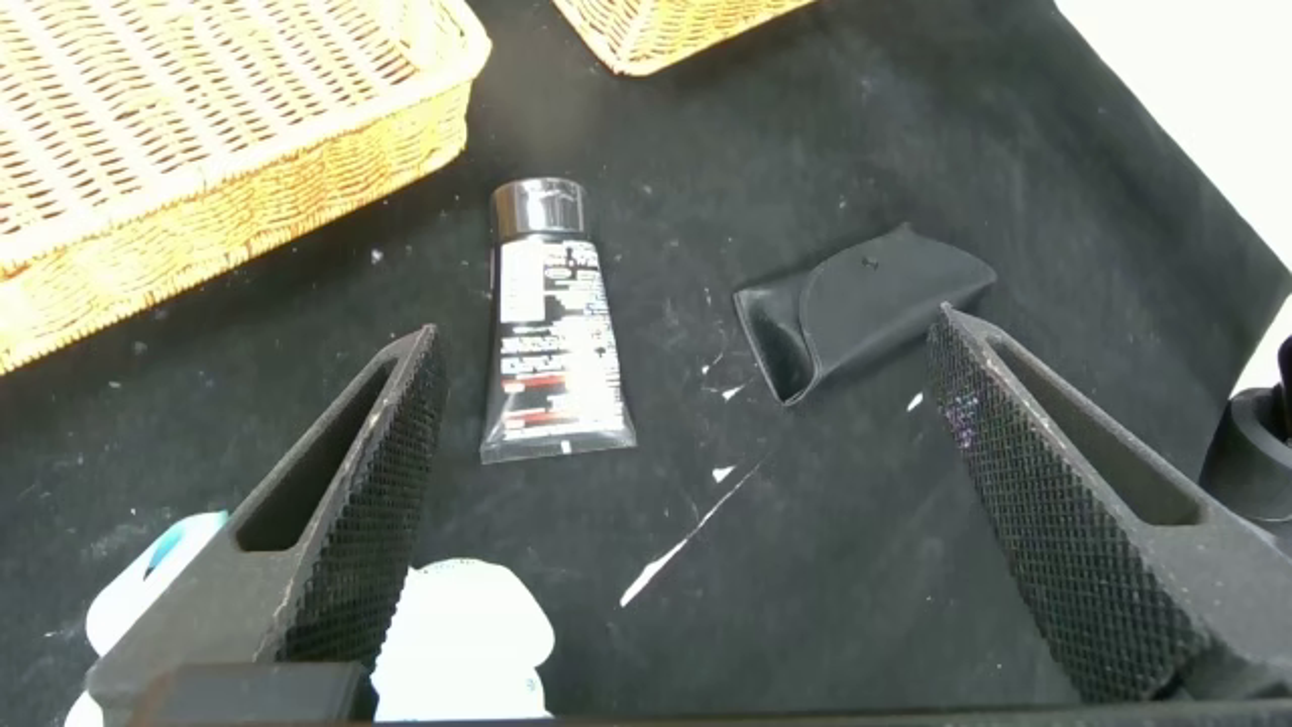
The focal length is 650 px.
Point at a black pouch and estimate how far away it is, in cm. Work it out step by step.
Location: (828, 316)
Opposite edges: (842, 250), (892, 349)
Span in the image = sqrt((892 - 842)^2 + (349 - 250)^2) = 111 px
Actual span ≈ 6.5 cm
Distance from the camera = focal length * actual span / span in the image = 650 * 6.5 / 111 = 38.1 cm
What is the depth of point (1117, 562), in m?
0.079
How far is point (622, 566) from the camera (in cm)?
30.0
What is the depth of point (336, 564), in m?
0.076
